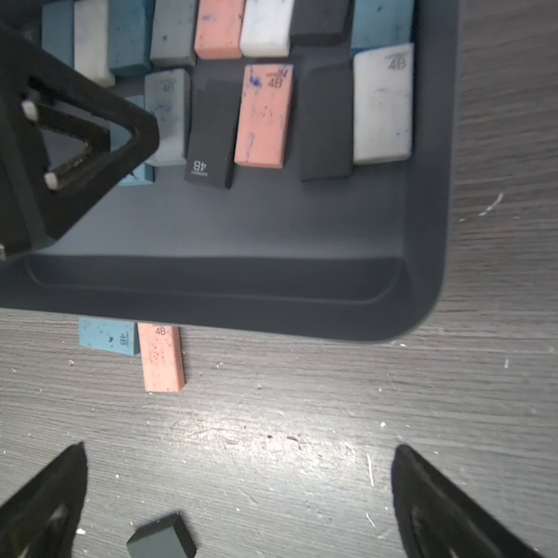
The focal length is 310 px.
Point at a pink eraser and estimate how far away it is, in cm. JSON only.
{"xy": [264, 115], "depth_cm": 15.7}
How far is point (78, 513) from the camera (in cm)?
9.1
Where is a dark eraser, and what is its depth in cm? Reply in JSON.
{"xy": [326, 94], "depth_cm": 14.9}
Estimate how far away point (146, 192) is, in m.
0.195
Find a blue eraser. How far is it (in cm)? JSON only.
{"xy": [112, 335], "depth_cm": 20.2}
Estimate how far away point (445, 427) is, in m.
0.154
